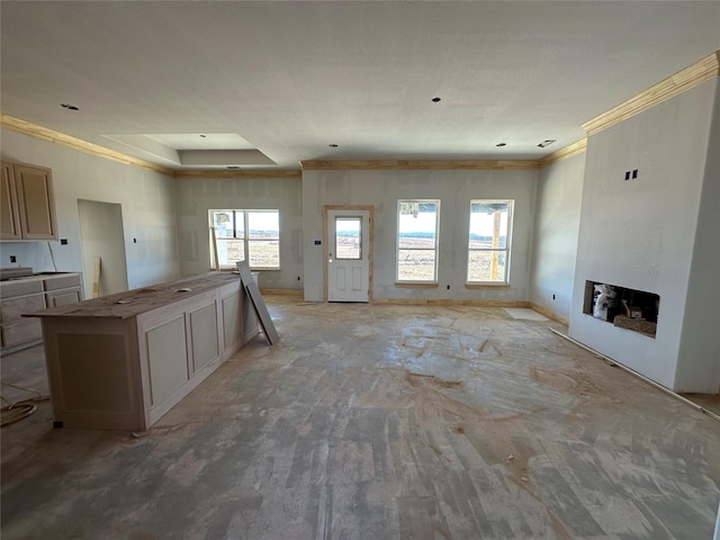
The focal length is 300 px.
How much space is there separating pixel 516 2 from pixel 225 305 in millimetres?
3769

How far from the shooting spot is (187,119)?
159 inches

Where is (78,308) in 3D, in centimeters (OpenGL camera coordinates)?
(-218, -30, -234)

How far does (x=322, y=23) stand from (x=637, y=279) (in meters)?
3.96

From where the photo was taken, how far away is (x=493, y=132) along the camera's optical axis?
4.45m

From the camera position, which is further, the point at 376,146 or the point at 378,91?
the point at 376,146

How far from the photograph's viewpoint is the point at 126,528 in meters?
1.56

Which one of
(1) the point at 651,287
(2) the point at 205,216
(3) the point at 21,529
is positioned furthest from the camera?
(2) the point at 205,216

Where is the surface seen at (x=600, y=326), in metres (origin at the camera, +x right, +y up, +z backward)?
(3.09, -0.73, -3.90)

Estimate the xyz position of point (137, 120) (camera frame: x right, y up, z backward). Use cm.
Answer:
(-301, 202, -411)

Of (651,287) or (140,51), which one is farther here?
(651,287)

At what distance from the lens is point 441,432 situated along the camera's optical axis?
2348mm

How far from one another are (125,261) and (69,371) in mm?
4693

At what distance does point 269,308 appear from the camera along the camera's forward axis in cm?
621

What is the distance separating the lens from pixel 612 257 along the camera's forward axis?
3.64 metres

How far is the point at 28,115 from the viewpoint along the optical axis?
3934 millimetres

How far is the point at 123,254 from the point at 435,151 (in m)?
6.48

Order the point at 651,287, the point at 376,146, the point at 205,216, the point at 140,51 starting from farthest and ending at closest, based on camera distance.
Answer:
the point at 205,216 → the point at 376,146 → the point at 651,287 → the point at 140,51

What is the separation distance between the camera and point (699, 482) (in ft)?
6.17

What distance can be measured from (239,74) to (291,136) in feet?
6.21

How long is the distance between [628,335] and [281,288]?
672 cm

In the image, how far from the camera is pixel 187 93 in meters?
3.27

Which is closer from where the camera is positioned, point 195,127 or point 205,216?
point 195,127
